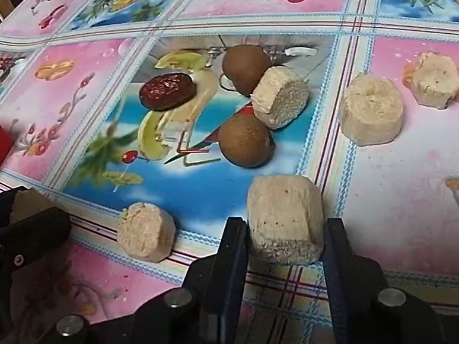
Would a block dropped immediately to the image-left of the small round brown fruit at (244, 137) crowd the space between the small round brown fruit at (244, 137) and the dark red date?

yes

To shift a digital zoom from framing the small round brown fruit at (244, 137) to framing the dark red date, which horizontal direction must the view pan in the image, left or right?

left

